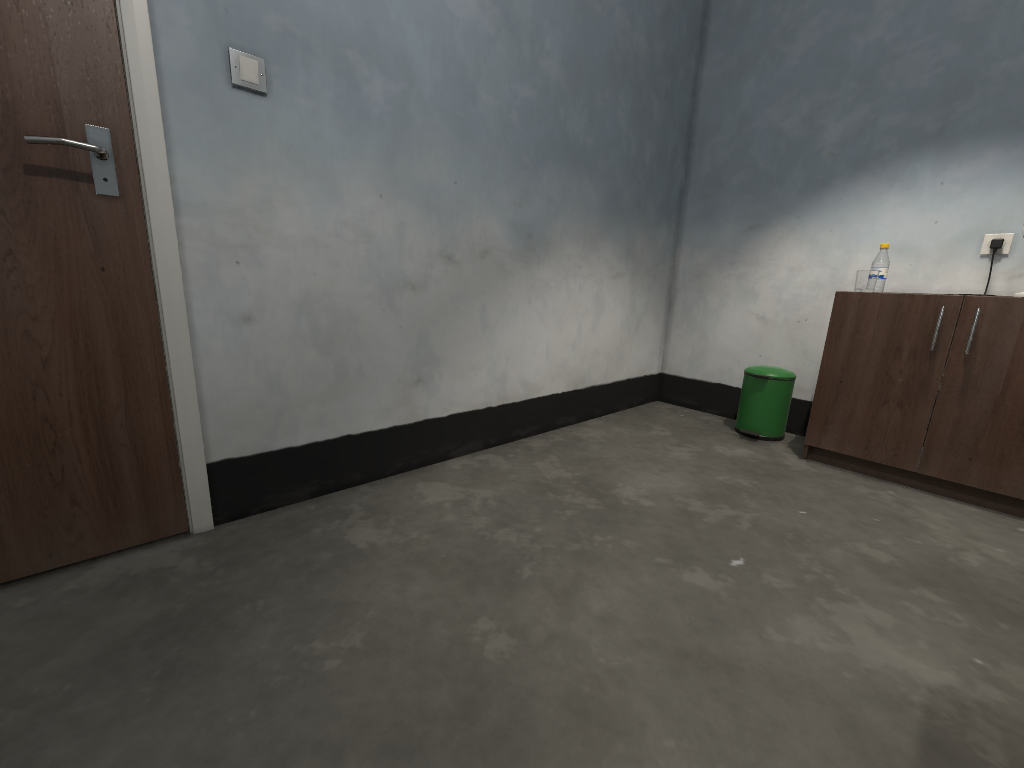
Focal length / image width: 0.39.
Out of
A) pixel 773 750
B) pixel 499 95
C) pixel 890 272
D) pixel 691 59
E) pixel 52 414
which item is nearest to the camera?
pixel 773 750

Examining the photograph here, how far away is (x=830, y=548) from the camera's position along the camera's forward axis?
134.3cm

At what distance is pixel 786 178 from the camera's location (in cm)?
233.2

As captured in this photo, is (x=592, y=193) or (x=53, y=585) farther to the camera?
(x=592, y=193)

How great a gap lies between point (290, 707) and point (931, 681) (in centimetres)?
127.7

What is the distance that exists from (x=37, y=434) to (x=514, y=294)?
1.57 m

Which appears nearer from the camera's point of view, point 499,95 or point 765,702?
point 765,702

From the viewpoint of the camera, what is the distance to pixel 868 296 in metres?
1.81

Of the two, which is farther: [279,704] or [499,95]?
[499,95]

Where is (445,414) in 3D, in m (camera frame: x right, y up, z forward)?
(-0.284, -0.130, 1.825)

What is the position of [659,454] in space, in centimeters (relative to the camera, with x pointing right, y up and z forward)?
(71.0, -34.0, 205.7)

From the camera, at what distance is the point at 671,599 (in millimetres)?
1089

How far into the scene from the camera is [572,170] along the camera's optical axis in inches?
80.69

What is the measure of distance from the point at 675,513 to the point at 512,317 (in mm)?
1064

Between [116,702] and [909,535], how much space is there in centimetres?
215.8

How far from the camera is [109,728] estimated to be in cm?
72.6

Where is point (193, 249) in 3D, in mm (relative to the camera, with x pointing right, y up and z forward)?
(-859, 363, 1151)

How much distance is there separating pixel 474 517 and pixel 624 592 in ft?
1.76

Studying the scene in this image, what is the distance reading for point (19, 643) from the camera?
0.88 meters

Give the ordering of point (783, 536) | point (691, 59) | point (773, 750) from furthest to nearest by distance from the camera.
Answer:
point (691, 59), point (783, 536), point (773, 750)

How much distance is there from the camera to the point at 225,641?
0.91m

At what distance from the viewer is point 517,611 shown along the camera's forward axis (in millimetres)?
1026

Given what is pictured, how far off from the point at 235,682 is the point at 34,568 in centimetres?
71.6
